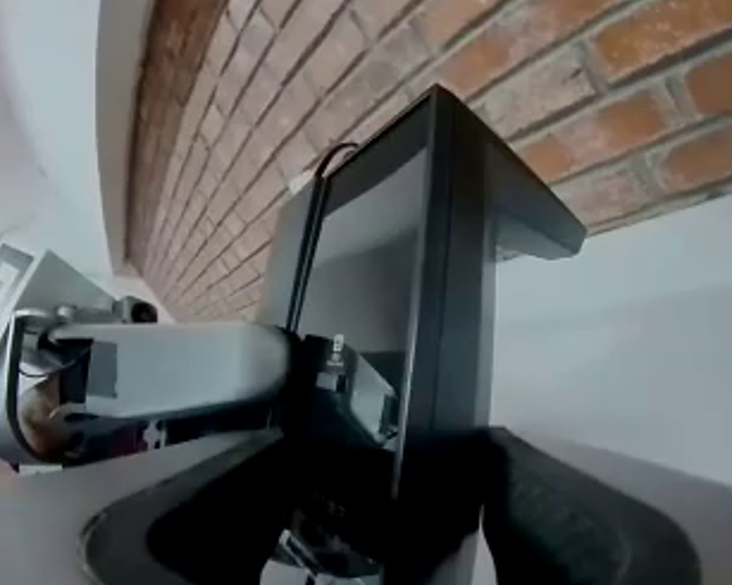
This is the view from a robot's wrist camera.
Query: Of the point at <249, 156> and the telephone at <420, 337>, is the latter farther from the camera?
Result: Nope.
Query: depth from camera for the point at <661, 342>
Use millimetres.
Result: 201 mm.
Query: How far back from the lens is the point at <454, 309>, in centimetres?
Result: 10.3 cm.
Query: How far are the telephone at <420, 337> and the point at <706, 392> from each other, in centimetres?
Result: 18.9 cm.
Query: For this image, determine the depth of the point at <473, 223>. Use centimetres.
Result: 10.7 cm.
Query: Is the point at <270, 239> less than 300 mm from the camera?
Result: Nope.
